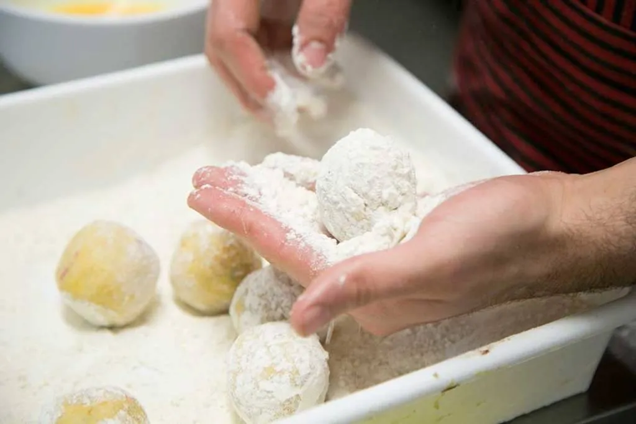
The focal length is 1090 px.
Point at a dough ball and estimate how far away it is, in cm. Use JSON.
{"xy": [364, 184], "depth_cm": 49.6}
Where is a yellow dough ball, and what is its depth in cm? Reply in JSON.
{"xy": [107, 274], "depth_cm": 52.9}
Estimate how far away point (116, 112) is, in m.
0.631
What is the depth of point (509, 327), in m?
0.505
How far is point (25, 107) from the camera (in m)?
0.602
